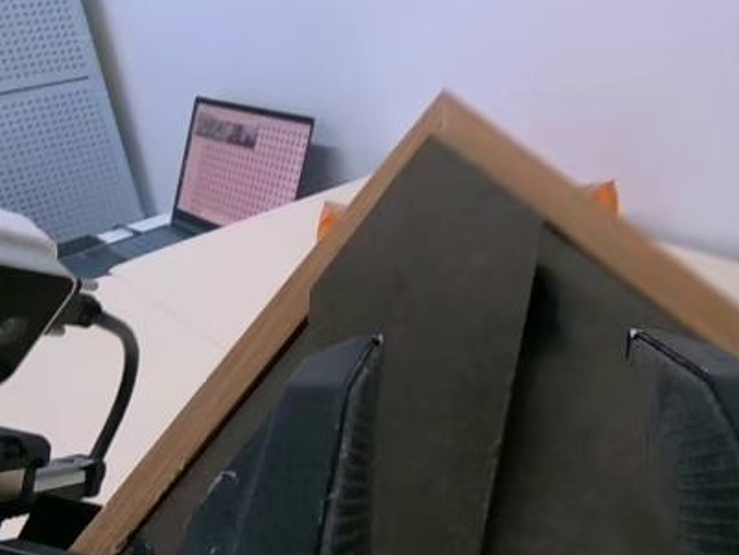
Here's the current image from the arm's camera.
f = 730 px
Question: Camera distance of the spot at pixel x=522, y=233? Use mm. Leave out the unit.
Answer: 161

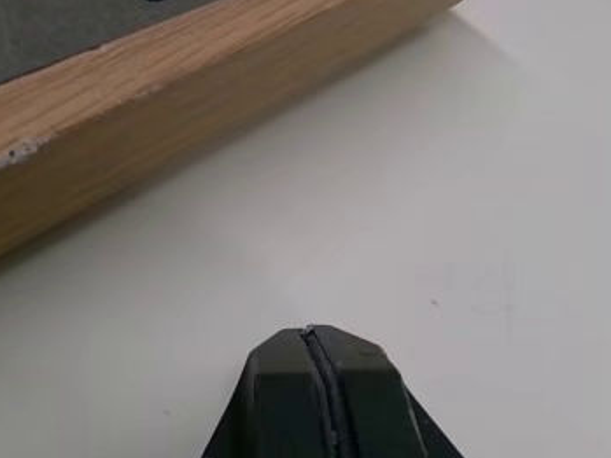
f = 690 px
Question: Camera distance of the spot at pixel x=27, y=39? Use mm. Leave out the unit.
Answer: 93

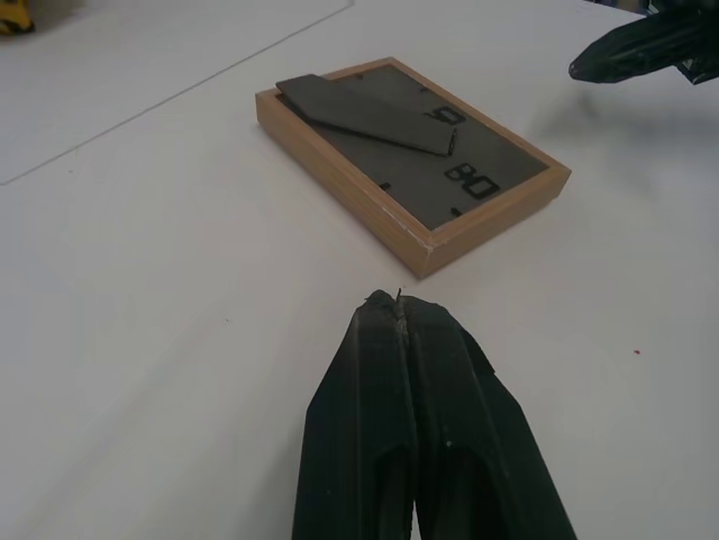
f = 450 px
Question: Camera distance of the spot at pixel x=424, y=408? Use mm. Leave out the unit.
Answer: 63

